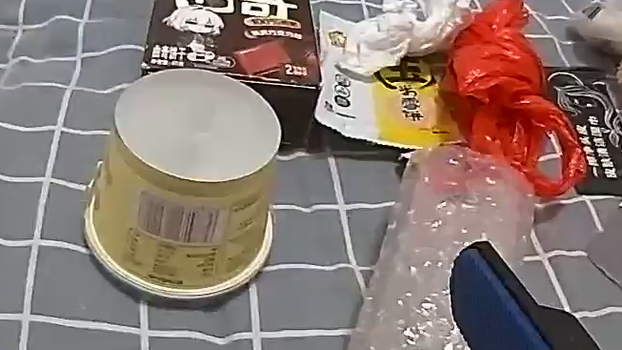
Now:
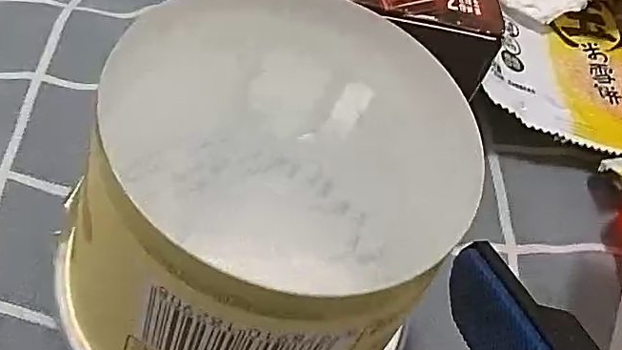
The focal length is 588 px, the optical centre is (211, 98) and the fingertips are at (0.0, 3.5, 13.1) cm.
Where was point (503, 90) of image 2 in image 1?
[332, 118]
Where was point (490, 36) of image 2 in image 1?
[312, 87]
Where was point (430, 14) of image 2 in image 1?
[275, 78]
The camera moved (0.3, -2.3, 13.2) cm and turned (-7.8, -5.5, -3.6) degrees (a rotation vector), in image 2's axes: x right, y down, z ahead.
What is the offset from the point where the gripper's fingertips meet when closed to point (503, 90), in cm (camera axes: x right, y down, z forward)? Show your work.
In image 1: (332, 118)
Lens distortion: too large to triangulate
Depth by eye ≈ 16.6 cm
Right of the camera ≈ 9.1 cm
Down from the camera ≈ -0.3 cm
Offset = (right, down, depth) − fingertips = (9.1, -0.3, 16.6) − (0.0, 3.5, 13.1) = (9.1, -3.8, 3.5) cm
If I closed now, would that point be between the fingertips? no
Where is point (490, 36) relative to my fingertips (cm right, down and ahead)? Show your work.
In image 1: (312, 87)
Lens distortion: too large to triangulate
Depth by eye ≈ 14.5 cm
Right of the camera ≈ 7.5 cm
Down from the camera ≈ -1.7 cm
Offset = (right, down, depth) − fingertips = (7.5, -1.7, 14.5) − (0.0, 3.5, 13.1) = (7.5, -5.2, 1.4) cm
If I closed now, would that point be between the fingertips? no
